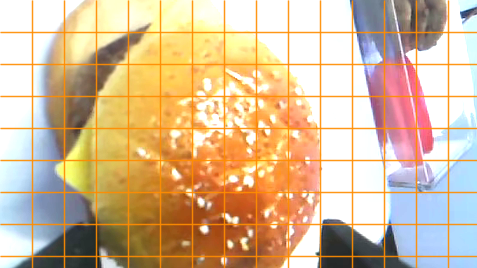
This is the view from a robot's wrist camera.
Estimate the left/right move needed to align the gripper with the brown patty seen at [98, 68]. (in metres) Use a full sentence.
The lateral offset of the brown patty seen at [98, 68] from the gripper fingertips is 0.03 meters left.
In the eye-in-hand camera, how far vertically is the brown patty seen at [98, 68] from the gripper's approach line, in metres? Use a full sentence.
In the gripper frame, the vertical correction needed to align with the brown patty seen at [98, 68] is 0.05 meters up.
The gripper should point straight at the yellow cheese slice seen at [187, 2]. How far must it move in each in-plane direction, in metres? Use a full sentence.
The gripper is lined up with the yellow cheese slice seen at [187, 2] once it moves 0.01 meters left and 0.07 meters up.
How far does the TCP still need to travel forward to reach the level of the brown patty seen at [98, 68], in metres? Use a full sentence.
The axial distance from the jaws to the brown patty seen at [98, 68] is 0.03 meters.
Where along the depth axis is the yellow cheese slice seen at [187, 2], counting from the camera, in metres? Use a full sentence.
From where the picture was taken, the yellow cheese slice seen at [187, 2] is about 0.15 meters away.
